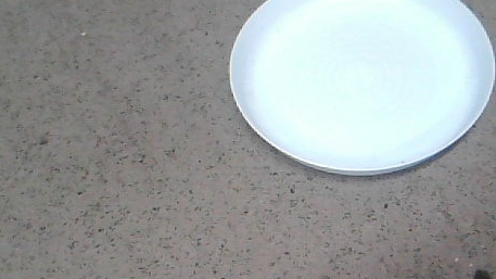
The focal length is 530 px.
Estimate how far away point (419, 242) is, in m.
0.324
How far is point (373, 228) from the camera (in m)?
0.330
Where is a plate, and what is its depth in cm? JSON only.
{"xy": [361, 67], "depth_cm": 38.8}
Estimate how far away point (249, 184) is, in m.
0.351
